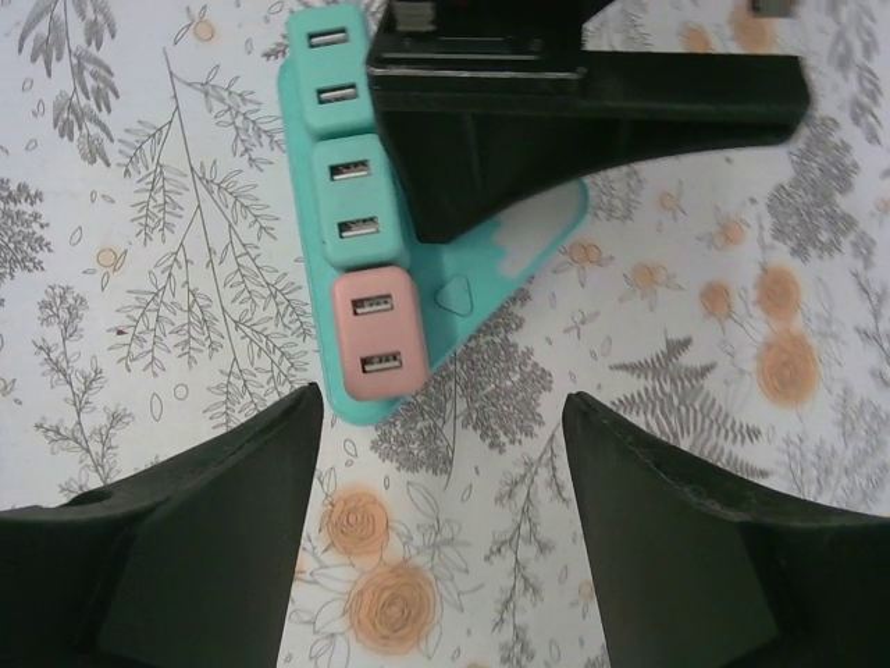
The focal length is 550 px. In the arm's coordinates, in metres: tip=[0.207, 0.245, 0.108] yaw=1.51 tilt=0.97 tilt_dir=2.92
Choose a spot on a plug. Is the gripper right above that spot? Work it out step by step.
Plug: at (384, 362)
Spot straight below the gripper: (426, 399)
Gap right in the picture: about -0.014 m
Gap up in the picture: about 0.011 m
Picture right, in the arm's axes = (cos(yaw), sin(yaw)) = (cos(1.51), sin(1.51)) = (0.061, 0.998)
Picture up, in the arm's axes = (-sin(yaw), cos(yaw)) = (-0.998, 0.061)
Move = gap right * picture right + gap up * picture up = -0.014 * (0.061, 0.998) + 0.011 * (-0.998, 0.061) = (-0.012, -0.013) m
Goal = tip + move = (0.207, 0.245) + (-0.012, -0.013) = (0.195, 0.232) m
Length of the move = sqrt((-0.012)^2 + (-0.013)^2) = 0.018 m
Lined up (within 0.02 m)? 0.018 < 0.02, so yes
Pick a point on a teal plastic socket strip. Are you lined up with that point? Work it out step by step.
Teal plastic socket strip: at (467, 277)
Spot straight below the gripper: (426, 399)
Gap right in the picture: about 0.021 m
Gap up in the picture: about 0.045 m
Picture right, in the arm's axes = (cos(yaw), sin(yaw)) = (cos(1.51), sin(1.51)) = (0.061, 0.998)
Picture up, in the arm's axes = (-sin(yaw), cos(yaw)) = (-0.998, 0.061)
Move = gap right * picture right + gap up * picture up = 0.021 * (0.061, 0.998) + 0.045 * (-0.998, 0.061) = (-0.044, 0.024) m
Goal = tip + move = (0.207, 0.245) + (-0.044, 0.024) = (0.163, 0.269) m
Length of the move = sqrt((-0.044)^2 + 0.024^2) = 0.050 m
Lined up (within 0.02 m)? 0.050 >= 0.02, so no
